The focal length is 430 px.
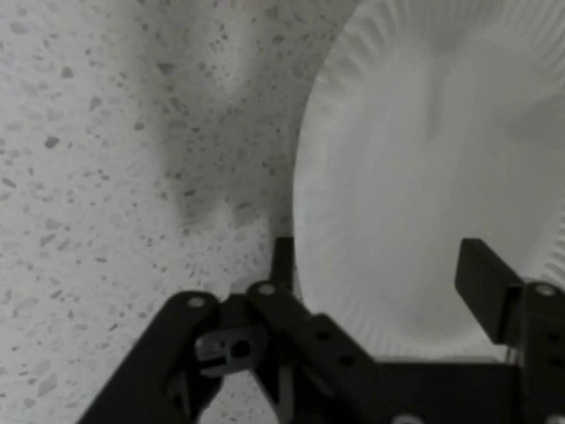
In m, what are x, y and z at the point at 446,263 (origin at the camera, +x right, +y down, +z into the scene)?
(0.085, 0.027, 0.221)

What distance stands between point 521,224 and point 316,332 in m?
0.209

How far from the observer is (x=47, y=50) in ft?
0.393

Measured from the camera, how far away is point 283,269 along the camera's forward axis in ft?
0.445

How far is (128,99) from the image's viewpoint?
0.132 m

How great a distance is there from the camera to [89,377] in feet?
0.446

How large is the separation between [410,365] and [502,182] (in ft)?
0.591

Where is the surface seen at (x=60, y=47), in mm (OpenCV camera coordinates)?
(-61, -45, 121)

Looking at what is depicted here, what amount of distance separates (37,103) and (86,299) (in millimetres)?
58

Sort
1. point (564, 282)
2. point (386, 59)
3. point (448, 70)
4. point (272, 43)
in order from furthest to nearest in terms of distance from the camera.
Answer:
point (564, 282) → point (448, 70) → point (386, 59) → point (272, 43)

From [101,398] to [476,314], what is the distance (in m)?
0.118

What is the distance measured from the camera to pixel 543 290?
0.394 ft

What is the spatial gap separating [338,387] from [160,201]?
88mm

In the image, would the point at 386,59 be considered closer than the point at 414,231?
Yes

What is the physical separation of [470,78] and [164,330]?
18.8cm

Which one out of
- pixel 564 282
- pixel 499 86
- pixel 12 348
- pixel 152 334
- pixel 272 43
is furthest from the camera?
pixel 564 282

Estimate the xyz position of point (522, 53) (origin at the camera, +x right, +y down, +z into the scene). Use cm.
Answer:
(12.7, -8.4, 22.4)

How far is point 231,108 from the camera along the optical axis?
0.491ft

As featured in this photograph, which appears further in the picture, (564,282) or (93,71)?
(564,282)

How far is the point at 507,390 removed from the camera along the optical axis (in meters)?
0.085

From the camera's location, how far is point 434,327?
223 millimetres

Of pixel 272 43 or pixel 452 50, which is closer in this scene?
pixel 272 43

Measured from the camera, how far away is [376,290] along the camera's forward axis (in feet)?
0.647
